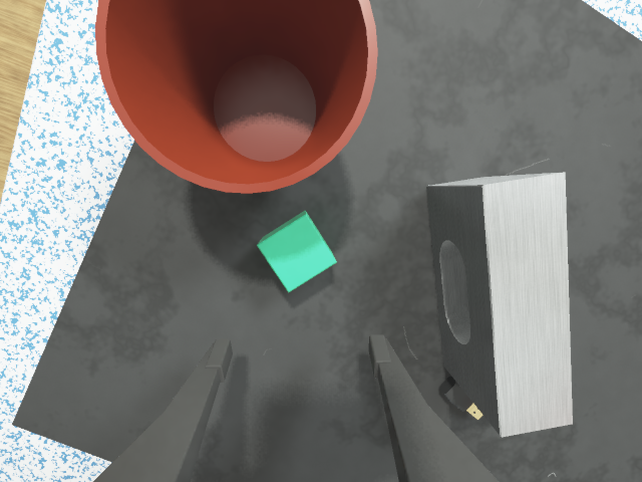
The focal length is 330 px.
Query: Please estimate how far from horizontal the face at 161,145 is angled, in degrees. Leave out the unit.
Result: 80
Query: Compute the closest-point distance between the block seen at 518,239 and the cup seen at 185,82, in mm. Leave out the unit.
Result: 58
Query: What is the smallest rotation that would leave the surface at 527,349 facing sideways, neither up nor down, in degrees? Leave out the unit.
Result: 90
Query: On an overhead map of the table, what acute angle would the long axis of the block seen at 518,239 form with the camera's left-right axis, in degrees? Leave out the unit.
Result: 81
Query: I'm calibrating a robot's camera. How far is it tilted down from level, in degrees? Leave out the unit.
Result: 80
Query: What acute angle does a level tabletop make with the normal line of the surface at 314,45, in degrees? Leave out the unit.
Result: 10
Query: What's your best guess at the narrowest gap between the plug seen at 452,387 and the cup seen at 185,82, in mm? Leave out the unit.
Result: 159
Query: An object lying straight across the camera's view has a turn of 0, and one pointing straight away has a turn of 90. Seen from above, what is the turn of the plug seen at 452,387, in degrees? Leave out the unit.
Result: 41
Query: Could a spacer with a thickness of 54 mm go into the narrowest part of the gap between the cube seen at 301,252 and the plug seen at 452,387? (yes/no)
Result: Yes
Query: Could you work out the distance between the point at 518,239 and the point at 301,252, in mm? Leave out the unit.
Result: 95
